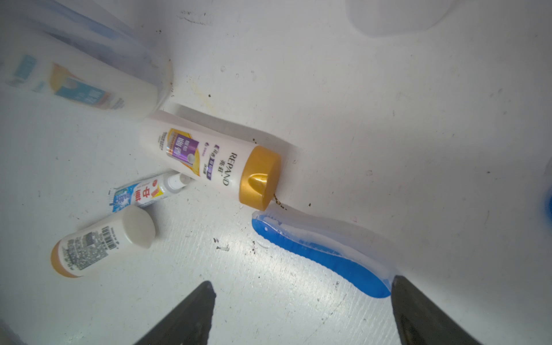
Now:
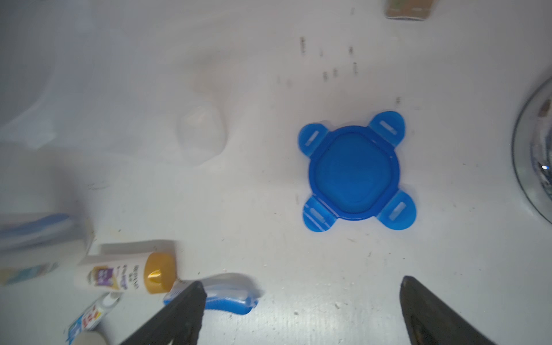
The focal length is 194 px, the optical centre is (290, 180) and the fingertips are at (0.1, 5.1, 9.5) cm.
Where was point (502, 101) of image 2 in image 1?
out of view
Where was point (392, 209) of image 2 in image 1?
out of view
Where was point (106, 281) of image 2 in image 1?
[184, 155]
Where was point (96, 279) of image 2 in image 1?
[171, 146]
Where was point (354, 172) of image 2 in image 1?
out of view
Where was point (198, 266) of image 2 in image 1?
[313, 194]
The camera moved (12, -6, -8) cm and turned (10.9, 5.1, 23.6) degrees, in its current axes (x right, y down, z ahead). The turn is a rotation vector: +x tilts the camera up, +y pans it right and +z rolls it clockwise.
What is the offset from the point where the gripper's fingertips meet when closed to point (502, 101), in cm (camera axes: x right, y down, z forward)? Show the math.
Same point in image 1: out of view, so can't triangulate
Depth by eye ≈ 17.3 cm
Right of the camera ≈ 18.9 cm
Down from the camera ≈ -6.7 cm
Offset = (right, down, depth) − fingertips = (18.9, -6.7, 17.3) − (0.1, 5.1, 9.5) = (18.8, -11.8, 7.8) cm
Would the fingertips close on that exact spot? no
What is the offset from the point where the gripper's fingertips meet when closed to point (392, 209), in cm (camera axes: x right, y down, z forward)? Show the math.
Same point in image 1: out of view, so can't triangulate
Depth by eye ≈ 17.9 cm
Right of the camera ≈ 9.3 cm
Down from the camera ≈ 2.5 cm
Offset = (right, down, depth) − fingertips = (9.3, 2.5, 17.9) − (0.1, 5.1, 9.5) = (9.2, -2.6, 8.4) cm
Would the fingertips close on that exact spot? no
